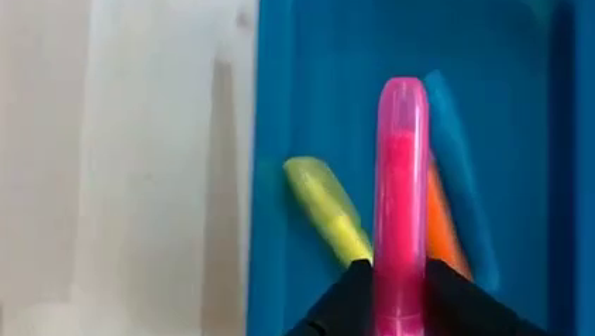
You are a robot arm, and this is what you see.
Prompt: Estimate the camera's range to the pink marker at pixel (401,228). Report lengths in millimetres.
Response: 89 millimetres or so.

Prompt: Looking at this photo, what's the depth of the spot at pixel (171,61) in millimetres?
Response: Around 180 millimetres.

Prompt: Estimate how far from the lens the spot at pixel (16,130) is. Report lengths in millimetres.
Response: Close to 174 millimetres.

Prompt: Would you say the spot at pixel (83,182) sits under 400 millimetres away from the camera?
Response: yes

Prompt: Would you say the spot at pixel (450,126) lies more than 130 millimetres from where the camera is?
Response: yes

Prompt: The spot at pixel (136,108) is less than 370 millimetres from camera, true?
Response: yes

